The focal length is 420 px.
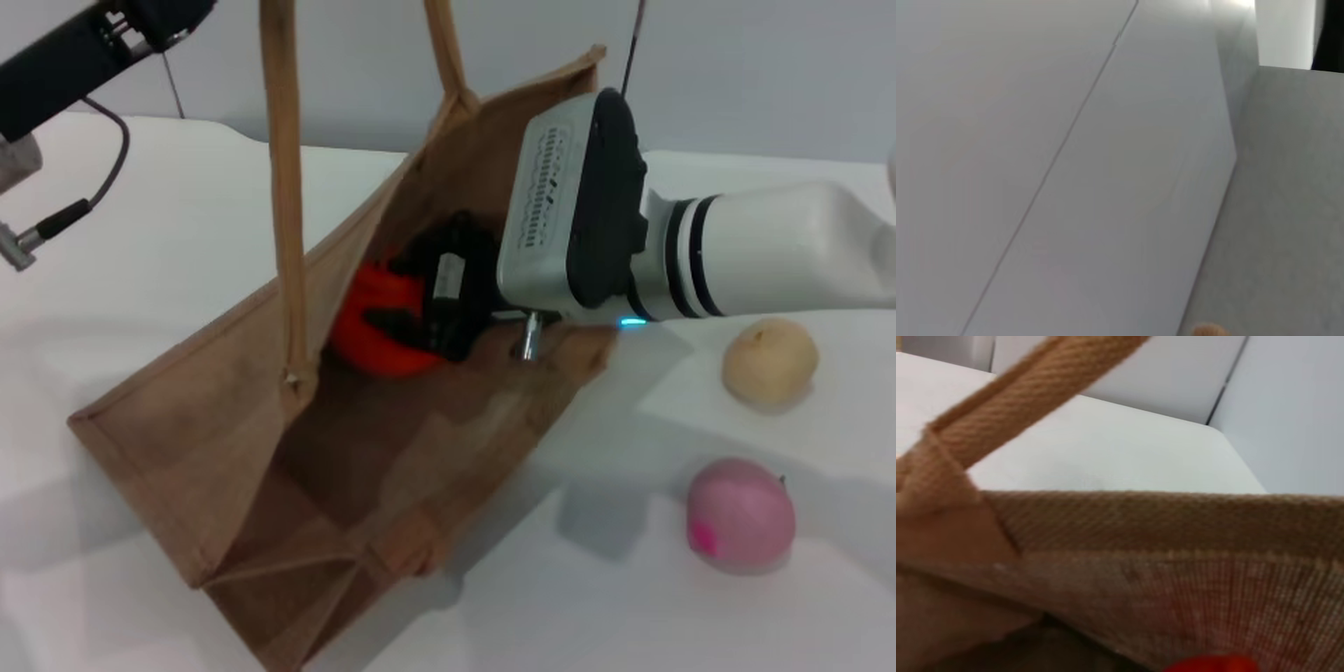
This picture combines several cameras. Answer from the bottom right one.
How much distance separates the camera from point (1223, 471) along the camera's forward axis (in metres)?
0.623

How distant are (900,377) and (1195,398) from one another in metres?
0.466

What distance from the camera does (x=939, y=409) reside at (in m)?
0.509

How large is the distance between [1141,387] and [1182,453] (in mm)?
162

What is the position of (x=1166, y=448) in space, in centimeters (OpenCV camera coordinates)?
(6.1, -8.3, 62.6)

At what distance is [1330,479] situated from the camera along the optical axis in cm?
50.8

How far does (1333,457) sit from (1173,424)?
27.6cm

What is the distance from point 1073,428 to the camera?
0.584m

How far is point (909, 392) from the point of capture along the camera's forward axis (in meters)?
0.518

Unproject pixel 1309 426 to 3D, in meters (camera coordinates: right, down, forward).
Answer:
(0.239, -0.102, 0.555)

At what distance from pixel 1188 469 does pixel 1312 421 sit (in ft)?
0.554

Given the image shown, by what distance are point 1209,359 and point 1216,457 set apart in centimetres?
18.3

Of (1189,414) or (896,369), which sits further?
(1189,414)

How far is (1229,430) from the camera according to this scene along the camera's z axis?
28.97 inches

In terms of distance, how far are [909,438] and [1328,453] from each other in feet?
1.555

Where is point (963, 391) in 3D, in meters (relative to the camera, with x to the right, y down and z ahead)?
(-0.214, -0.151, 0.568)

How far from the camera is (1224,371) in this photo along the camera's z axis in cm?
74.1

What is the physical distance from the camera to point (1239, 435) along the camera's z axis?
705mm

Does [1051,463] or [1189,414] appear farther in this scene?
[1189,414]

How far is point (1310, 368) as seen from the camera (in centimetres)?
56.7
